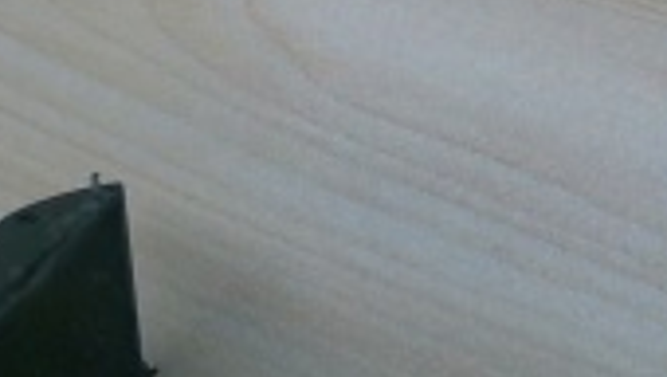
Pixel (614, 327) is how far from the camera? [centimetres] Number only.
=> 10.1
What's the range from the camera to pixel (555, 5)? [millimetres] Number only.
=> 123
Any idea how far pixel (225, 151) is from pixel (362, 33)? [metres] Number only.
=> 0.027
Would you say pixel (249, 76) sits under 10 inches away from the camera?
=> Yes.
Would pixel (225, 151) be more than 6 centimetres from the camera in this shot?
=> Yes.
